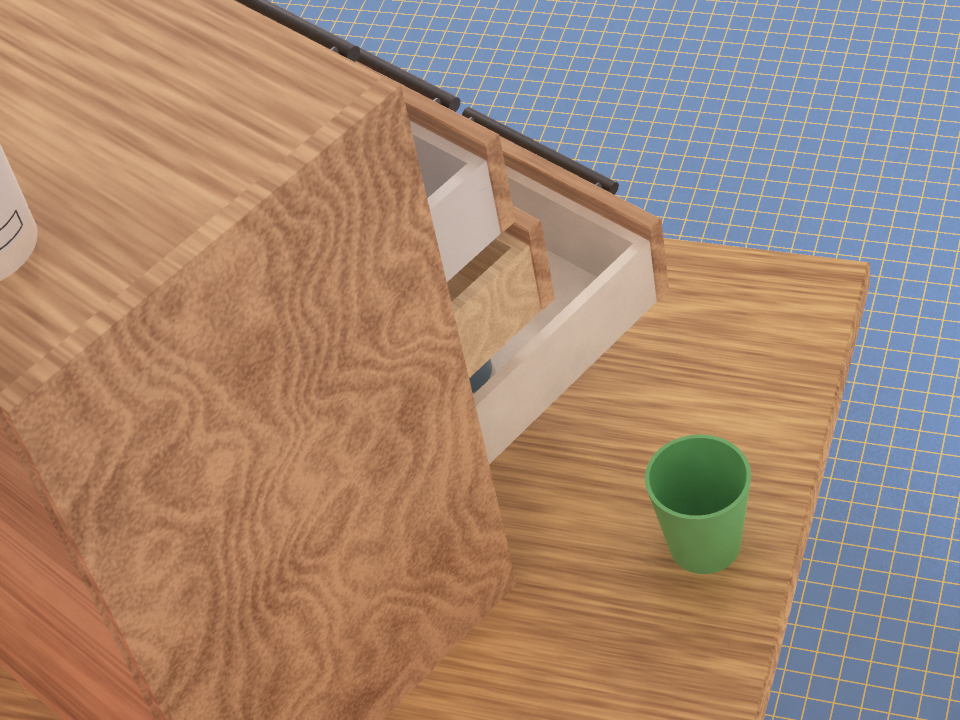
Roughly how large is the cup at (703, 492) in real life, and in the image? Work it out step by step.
Actual span ≈ 9.6 cm
Endpoints: (683, 437), (730, 564)
Span in pixels = √((730 - 683)² + (564 - 437)²) = 135 px
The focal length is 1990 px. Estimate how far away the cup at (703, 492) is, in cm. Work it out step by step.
Distance = focal length × actual span / span in pixels = 1990 × 9.6 / 135 = 141.5 cm
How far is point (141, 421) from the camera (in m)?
1.012
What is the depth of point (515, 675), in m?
1.348
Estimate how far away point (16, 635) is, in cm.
128.8
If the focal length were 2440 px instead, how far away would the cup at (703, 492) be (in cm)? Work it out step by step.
Distance = focal length × actual span / span in pixels = 2440 × 9.6 / 135 = 173.5 cm
